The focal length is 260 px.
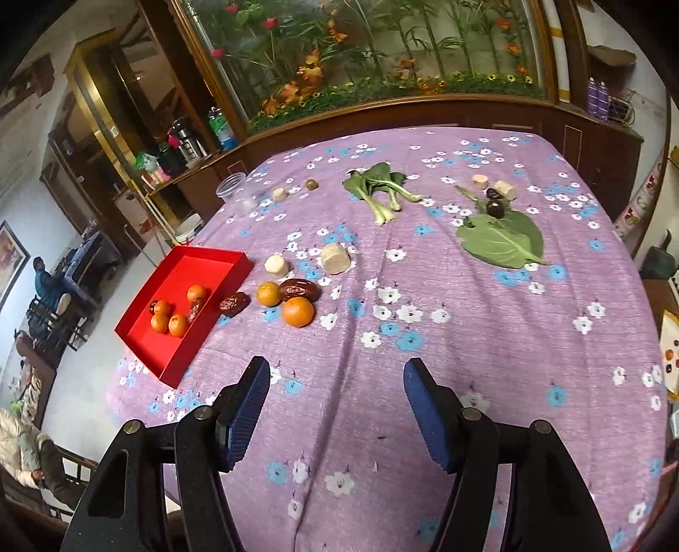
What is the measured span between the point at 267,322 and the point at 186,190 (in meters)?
1.769

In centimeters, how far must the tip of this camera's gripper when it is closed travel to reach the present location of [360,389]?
12.3

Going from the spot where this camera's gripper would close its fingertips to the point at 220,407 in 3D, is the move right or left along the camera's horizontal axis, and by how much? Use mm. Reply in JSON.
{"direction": "left", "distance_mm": 40}

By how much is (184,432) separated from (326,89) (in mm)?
1531

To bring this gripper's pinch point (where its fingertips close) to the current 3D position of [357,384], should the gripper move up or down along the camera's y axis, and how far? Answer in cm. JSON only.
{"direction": "down", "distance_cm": 5.1}

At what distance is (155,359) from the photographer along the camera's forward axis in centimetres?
34.8

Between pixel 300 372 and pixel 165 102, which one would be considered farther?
pixel 165 102

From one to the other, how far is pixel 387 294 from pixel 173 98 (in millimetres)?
2278

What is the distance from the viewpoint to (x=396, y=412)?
211 mm

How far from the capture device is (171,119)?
4.809ft

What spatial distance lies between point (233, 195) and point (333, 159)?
0.269m

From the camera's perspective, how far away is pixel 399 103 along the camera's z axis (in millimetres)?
991

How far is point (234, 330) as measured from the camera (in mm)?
338

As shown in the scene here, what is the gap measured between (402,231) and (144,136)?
95.10 inches

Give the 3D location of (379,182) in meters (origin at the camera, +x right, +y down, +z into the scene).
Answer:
(0.079, -0.201, 0.441)

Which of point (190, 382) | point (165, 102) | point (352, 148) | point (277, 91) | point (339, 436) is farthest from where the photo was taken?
point (165, 102)

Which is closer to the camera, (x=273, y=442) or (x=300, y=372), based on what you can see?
(x=273, y=442)

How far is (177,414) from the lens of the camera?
27.3 cm

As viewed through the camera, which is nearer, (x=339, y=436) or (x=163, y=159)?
(x=339, y=436)

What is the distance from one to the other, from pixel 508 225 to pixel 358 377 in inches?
11.07

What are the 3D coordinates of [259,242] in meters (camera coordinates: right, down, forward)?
(-0.140, -0.093, 0.457)

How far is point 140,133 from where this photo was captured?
1.426m

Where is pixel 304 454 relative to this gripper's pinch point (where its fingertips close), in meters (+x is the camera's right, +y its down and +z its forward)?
(-0.030, 0.113, 0.079)

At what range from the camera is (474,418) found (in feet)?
0.220

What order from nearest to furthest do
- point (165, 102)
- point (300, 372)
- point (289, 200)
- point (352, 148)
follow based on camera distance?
point (300, 372) → point (289, 200) → point (352, 148) → point (165, 102)

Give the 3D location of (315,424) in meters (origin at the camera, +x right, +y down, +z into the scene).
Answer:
(-0.020, 0.125, 0.226)

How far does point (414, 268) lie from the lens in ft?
1.012
